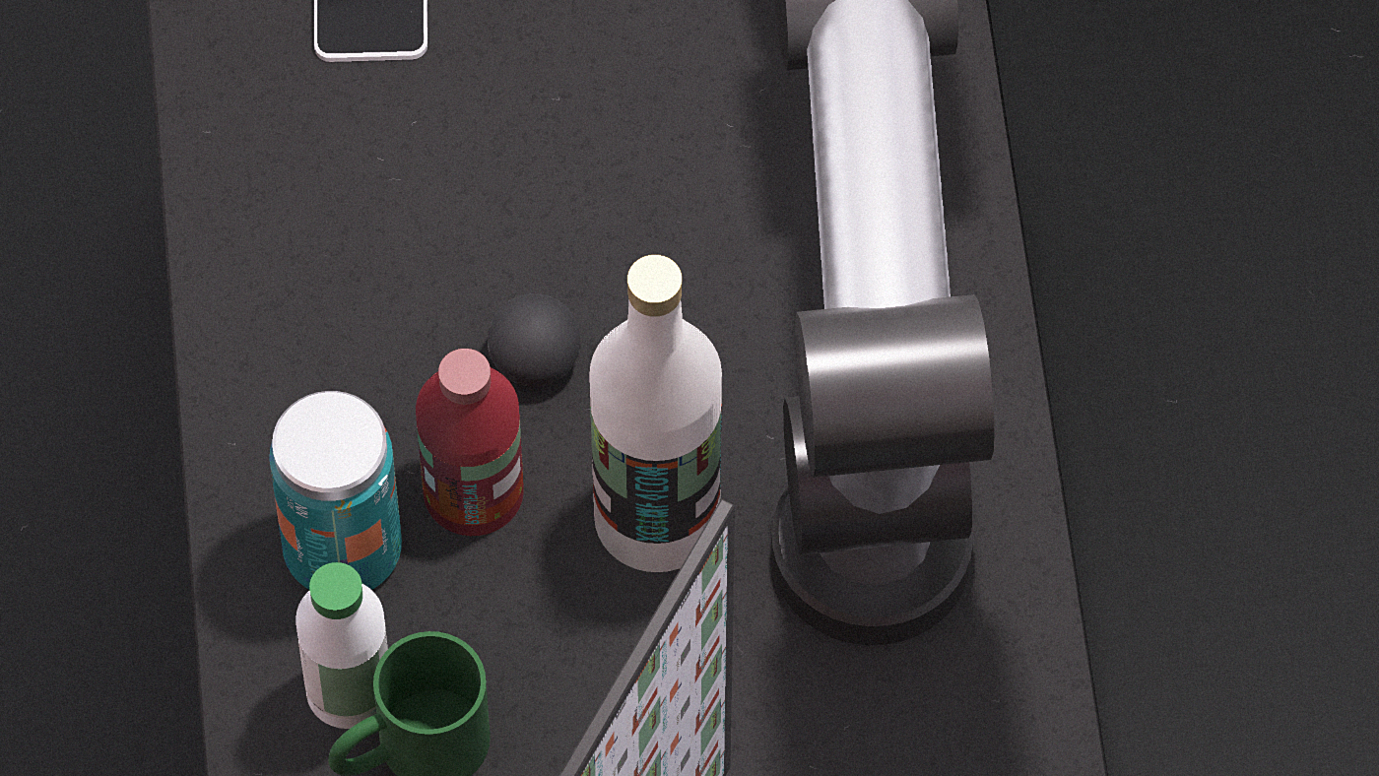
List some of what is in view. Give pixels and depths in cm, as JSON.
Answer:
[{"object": "mug", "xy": [423, 711], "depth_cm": 336.7}]

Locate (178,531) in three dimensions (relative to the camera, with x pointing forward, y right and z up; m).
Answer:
(4.152, -0.373, -0.105)

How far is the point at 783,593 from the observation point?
339.7 cm

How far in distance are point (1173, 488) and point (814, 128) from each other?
0.988 metres

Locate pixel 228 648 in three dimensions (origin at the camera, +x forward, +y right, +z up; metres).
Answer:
(3.390, -0.275, -0.155)

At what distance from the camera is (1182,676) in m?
4.099

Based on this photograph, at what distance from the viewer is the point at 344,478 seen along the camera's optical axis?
3280 mm

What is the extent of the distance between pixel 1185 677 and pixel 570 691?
0.840m

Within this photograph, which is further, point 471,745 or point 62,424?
point 62,424

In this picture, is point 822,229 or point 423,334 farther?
point 423,334

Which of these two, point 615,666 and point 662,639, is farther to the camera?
point 615,666

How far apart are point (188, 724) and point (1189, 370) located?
784 mm

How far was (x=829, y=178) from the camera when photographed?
10.518ft

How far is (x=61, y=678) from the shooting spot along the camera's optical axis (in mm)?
4098

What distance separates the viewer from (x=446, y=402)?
130.37 inches

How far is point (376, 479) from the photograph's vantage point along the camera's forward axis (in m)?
3.298

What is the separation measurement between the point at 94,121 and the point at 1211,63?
0.851 metres

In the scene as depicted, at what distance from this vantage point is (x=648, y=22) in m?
3.589
